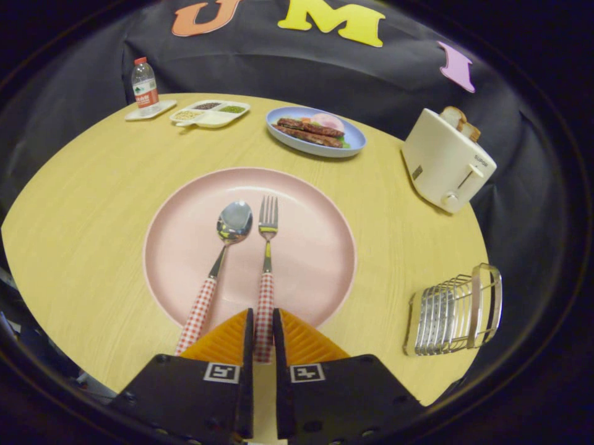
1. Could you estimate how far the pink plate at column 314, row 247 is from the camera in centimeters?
20.5
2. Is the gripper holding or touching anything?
Its fingers are at the checked handle of the fork and seem to be gripping it or about to.
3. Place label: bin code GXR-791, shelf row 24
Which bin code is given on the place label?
GXR-791
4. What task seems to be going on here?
Handling cutlery at a set table
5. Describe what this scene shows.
A round, light wood-look table is set with a large pink plate, cutlery with checked handles, a dish of food, a divided tray, a bottle, a white toaster with bread in it and a metal wire rack. Dark cloth hangs behind the table with colourful letters on it. A gripper with black and orange fingers reaches in from the bottom of the view.
